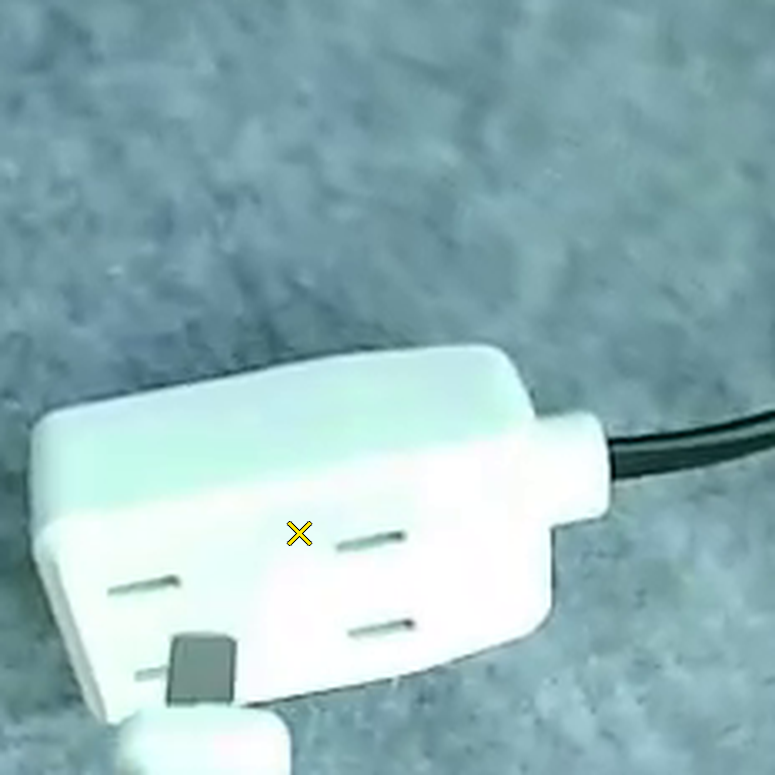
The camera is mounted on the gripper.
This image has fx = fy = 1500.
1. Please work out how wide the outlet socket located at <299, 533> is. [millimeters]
33 mm
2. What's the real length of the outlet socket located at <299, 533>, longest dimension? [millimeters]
56 mm
